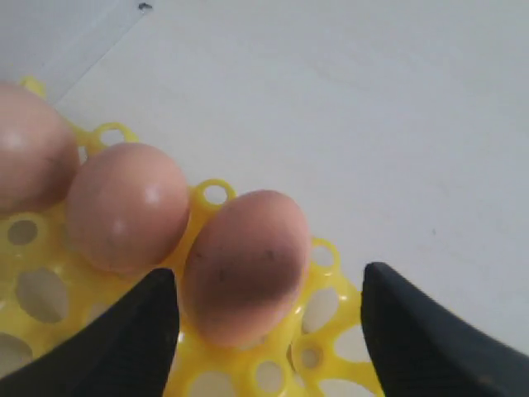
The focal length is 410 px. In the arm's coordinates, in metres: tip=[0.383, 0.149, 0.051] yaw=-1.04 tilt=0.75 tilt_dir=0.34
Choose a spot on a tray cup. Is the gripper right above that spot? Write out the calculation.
Tray cup: pixel (249, 364)
Going straight down, the gripper lands at: (262, 300)
Error right in the picture ≈ 0.001 m
Error up in the picture ≈ -0.019 m
Picture right, in the arm's axes = (cos(yaw), sin(yaw)) = (cos(-1.04), sin(-1.04)) = (0.506, -0.862)
Picture up, in the arm's axes = (-sin(yaw), cos(yaw)) = (0.862, 0.506)
Move = error right × picture right + error up × picture up = 0.001 × (0.506, -0.862) + (-0.019) × (0.862, 0.506) = (-0.016, -0.010) m
New position = tip + move = (0.383, 0.149) + (-0.016, -0.010) = (0.367, 0.139) m
Distance to move = √((-0.016)² + (-0.010)²) = 0.019 m
Lined up (within 0.02 m)? 0.019 < 0.02, so yes
